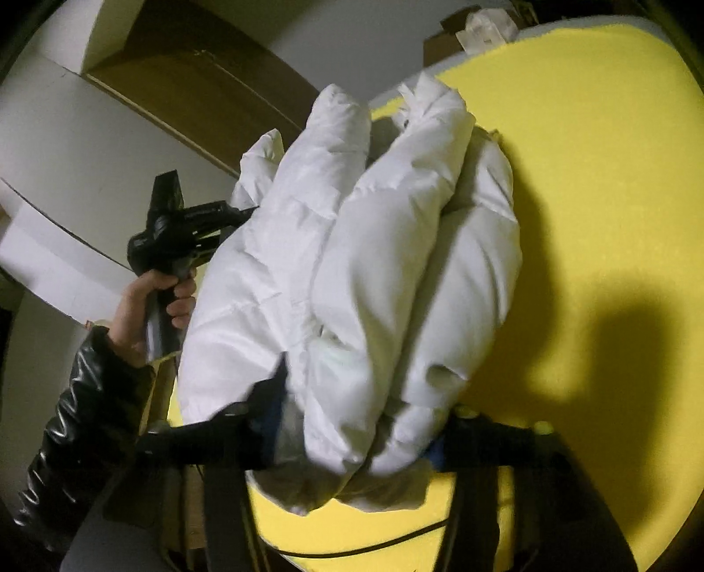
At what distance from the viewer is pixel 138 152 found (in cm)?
68.2

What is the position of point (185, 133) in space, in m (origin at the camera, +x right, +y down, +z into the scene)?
(-0.724, -0.671, 0.867)

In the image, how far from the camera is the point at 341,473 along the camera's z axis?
0.073 meters

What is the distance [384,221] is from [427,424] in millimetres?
68

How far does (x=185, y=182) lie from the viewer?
0.851m

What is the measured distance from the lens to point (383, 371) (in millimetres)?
77

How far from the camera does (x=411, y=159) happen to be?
0.306 feet

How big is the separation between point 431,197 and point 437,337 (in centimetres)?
4.9

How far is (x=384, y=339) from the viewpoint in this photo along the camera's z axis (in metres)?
0.080

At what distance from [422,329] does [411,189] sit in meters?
0.048

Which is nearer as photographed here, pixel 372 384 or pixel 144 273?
pixel 372 384

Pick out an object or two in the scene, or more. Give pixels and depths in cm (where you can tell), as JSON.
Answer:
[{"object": "wooden door", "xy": [198, 84], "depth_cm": 93.9}, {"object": "glossy black sleeve", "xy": [75, 423]}]

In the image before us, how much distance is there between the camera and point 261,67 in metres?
1.207

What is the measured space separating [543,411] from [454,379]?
0.078 m

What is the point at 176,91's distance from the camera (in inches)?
32.69

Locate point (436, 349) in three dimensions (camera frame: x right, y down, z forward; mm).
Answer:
(27, 20, 82)

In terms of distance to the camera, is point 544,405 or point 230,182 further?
point 230,182

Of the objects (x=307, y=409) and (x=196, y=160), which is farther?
(x=196, y=160)
